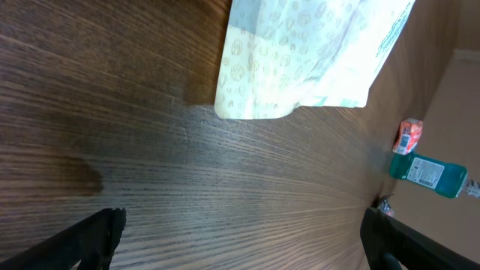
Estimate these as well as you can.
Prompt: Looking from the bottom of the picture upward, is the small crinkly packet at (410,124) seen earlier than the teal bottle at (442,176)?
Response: No

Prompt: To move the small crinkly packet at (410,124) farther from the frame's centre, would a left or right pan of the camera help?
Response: Left

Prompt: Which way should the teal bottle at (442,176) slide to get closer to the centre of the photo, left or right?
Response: Left

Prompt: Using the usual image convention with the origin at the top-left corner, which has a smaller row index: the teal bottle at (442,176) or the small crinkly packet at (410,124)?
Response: The small crinkly packet

